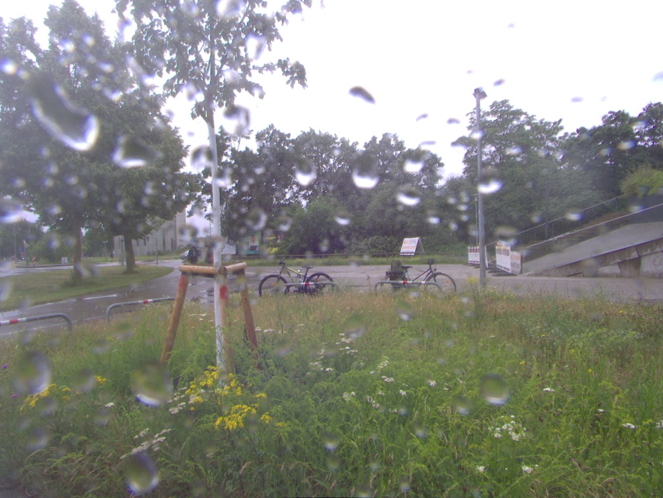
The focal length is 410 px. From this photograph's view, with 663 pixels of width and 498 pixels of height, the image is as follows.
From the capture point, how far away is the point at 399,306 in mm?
6943

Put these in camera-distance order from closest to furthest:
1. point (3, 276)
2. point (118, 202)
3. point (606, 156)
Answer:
point (118, 202), point (3, 276), point (606, 156)

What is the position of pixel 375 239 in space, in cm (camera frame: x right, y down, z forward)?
(436, -87, 4065)

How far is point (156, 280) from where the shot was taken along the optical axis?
1938 cm

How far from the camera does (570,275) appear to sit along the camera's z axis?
14.4m

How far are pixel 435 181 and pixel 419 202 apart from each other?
8.52ft

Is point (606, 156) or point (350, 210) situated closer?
point (606, 156)

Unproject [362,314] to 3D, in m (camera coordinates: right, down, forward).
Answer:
(0.52, 1.05, 6.76)

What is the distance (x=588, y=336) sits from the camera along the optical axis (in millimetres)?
4450

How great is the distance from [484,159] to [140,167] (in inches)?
563

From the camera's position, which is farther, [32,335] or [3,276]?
[3,276]

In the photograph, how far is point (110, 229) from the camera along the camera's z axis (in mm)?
28944

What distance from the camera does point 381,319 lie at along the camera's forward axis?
6365mm

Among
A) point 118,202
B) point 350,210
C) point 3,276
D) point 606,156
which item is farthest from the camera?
point 350,210

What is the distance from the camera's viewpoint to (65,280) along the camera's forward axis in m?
20.6

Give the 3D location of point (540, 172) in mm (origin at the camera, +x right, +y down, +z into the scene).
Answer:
(19338, -6854, 38194)

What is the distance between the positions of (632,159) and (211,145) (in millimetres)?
42183

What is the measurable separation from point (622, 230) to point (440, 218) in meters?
27.4

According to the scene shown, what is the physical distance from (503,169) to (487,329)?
129 ft

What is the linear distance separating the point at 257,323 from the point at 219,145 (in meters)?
3.32

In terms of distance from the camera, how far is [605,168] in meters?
37.0

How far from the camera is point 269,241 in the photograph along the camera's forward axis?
4249 centimetres

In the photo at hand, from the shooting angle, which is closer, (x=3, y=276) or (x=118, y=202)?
(x=118, y=202)
